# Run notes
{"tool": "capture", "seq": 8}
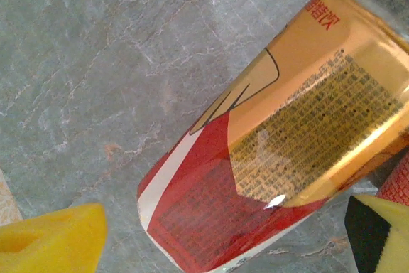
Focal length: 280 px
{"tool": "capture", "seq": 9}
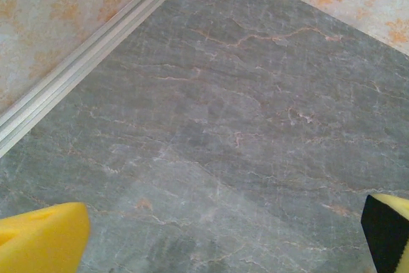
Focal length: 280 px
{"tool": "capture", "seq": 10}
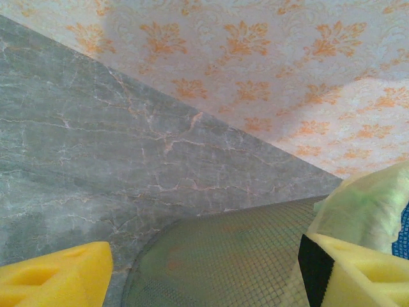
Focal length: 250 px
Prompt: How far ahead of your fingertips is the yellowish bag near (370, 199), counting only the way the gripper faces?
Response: About 1.2 in, forward only.

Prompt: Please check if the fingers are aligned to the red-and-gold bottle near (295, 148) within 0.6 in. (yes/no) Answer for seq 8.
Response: No

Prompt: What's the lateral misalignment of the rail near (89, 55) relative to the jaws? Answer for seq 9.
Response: Should be 7.9 in left.

